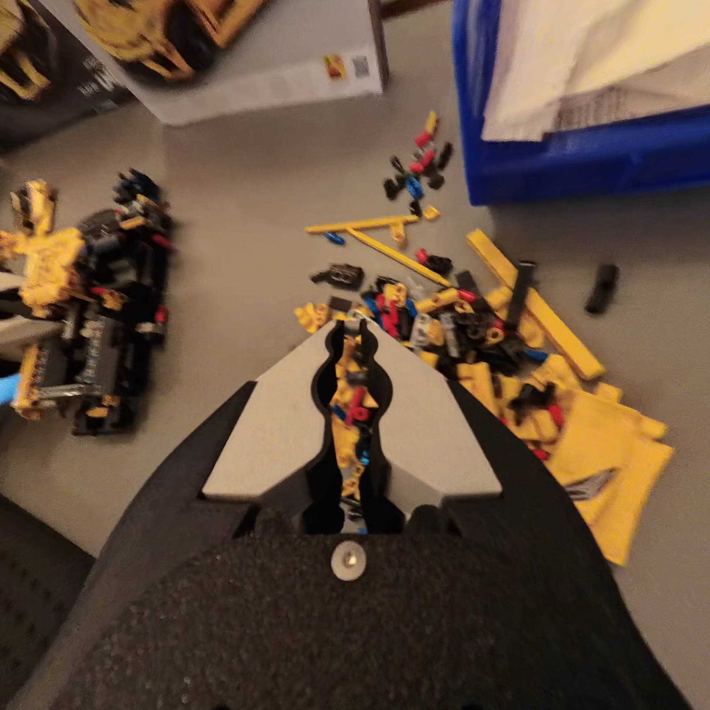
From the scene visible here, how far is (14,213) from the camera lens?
408mm

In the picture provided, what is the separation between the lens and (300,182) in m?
0.250

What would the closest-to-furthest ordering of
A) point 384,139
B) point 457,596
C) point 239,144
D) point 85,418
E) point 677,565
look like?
point 457,596 → point 677,565 → point 384,139 → point 85,418 → point 239,144

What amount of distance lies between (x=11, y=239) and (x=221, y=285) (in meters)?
0.426

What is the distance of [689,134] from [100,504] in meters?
0.439

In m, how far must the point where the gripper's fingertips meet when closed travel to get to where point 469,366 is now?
0.065

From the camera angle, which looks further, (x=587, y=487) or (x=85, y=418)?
(x=85, y=418)

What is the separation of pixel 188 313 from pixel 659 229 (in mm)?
329

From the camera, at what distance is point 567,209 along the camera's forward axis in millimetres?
170

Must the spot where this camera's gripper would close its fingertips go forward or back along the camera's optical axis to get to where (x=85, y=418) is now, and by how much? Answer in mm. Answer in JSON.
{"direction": "forward", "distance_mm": 112}

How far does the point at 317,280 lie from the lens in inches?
8.82

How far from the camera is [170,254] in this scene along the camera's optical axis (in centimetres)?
29.5

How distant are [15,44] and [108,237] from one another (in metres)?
0.307

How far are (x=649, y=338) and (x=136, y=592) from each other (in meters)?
0.209

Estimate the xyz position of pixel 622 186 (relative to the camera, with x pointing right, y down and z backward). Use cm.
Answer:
(12.1, -7.6, -13.5)

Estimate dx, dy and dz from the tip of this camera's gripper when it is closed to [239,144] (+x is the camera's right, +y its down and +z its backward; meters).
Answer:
(-0.111, -0.188, -0.135)

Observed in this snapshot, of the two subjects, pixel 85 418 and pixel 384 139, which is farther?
pixel 85 418

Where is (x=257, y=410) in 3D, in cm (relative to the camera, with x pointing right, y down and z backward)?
(-2.8, 1.6, -8.5)

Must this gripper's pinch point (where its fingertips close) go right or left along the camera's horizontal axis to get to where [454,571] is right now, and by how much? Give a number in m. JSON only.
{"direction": "right", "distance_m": 0.017}

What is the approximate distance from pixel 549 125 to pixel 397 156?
0.119 meters

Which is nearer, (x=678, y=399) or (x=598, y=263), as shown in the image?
(x=678, y=399)

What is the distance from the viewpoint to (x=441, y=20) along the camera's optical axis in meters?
0.227

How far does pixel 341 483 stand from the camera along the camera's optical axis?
0.615ft

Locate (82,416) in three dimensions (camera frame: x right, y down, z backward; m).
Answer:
(-0.243, 0.055, -0.266)

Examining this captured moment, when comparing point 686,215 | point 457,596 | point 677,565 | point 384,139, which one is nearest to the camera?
point 457,596

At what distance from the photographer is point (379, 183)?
0.220m

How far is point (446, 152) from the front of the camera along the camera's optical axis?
0.200m
